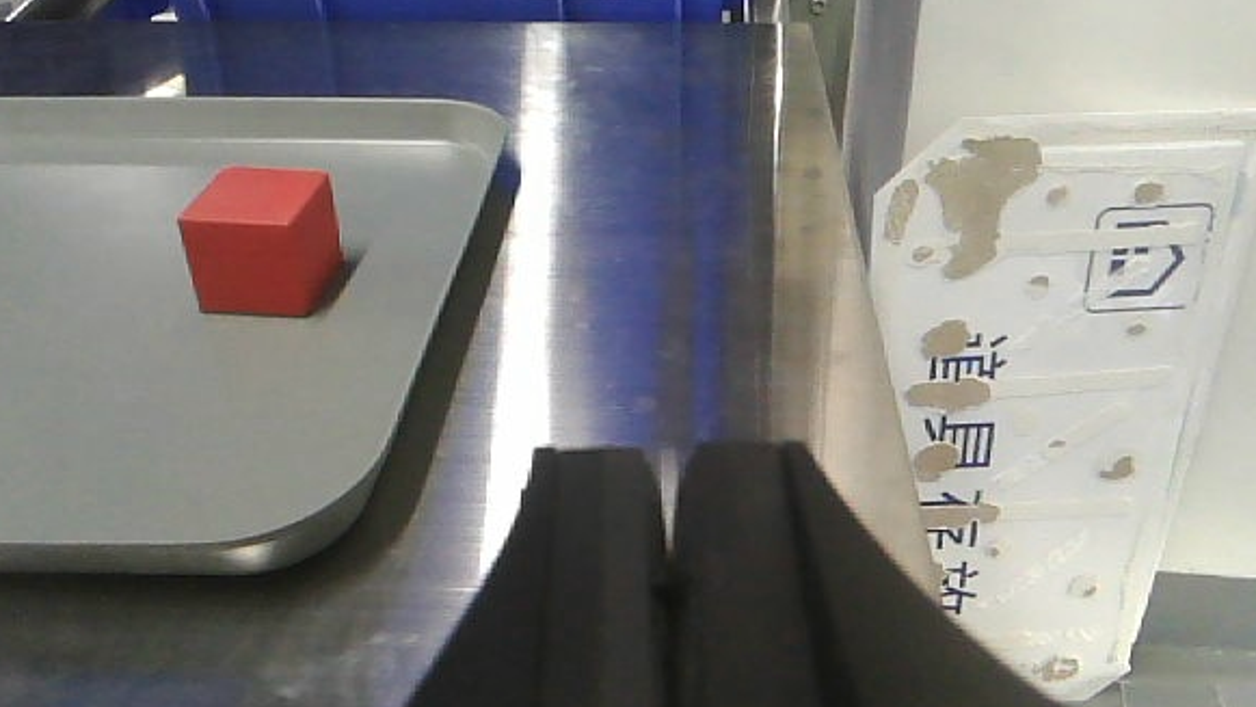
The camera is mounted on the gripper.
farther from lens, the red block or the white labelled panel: The white labelled panel.
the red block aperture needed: 1.9 in.
